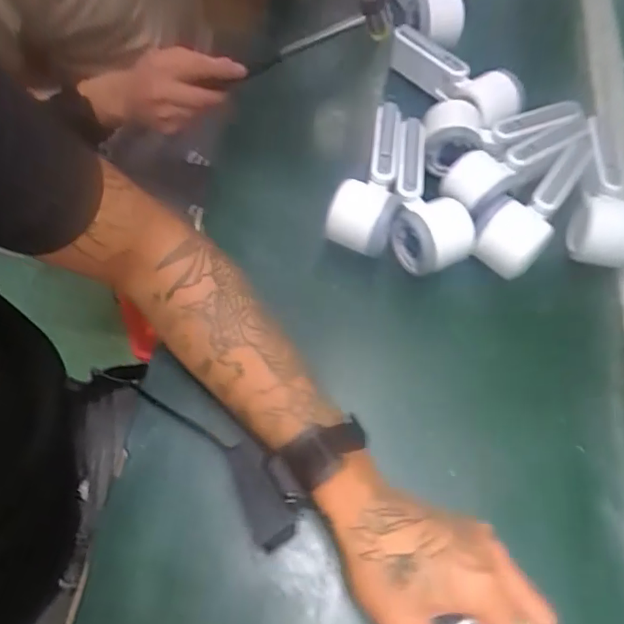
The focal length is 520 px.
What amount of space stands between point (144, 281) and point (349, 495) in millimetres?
205

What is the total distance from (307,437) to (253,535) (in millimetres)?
92

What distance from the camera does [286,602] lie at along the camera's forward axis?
349 millimetres

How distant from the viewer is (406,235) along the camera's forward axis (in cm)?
46.9

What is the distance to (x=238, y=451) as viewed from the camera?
37.9 cm

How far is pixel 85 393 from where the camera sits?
55.5 cm

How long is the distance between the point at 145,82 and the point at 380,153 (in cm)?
26.3

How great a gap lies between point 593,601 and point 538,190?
331 millimetres

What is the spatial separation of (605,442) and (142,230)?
0.382 m

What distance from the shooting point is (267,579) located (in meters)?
0.354

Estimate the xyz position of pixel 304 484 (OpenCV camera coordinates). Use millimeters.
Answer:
(-5, 114, 337)

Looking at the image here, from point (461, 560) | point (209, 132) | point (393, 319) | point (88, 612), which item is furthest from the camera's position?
point (209, 132)

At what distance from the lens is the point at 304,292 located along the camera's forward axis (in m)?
0.478

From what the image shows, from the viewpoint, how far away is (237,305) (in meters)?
0.366

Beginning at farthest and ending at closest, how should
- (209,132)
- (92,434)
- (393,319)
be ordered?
(209,132) → (92,434) → (393,319)

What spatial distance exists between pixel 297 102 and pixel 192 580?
0.492 meters

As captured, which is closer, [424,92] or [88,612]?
[88,612]

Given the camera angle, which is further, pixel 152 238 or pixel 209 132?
pixel 209 132

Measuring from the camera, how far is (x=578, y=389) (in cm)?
42.4

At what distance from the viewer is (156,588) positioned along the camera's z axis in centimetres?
34.8

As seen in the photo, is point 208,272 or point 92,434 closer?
point 208,272

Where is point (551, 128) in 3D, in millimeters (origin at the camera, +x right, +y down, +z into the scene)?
(224, -171, 505)

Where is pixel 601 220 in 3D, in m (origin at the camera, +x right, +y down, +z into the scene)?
(0.247, -0.077, 0.458)
